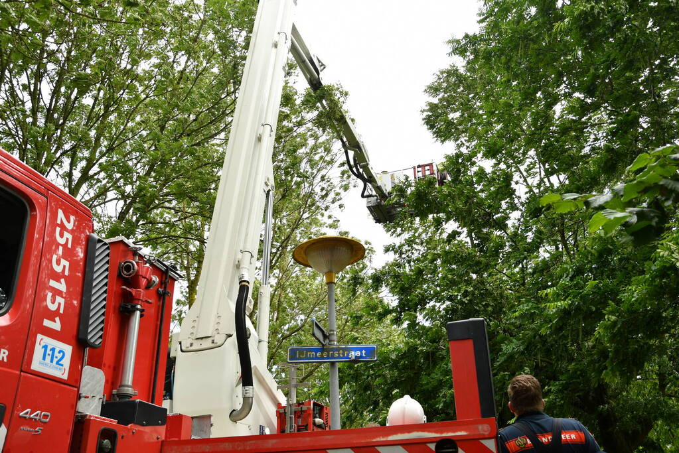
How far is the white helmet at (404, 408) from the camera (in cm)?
392.8
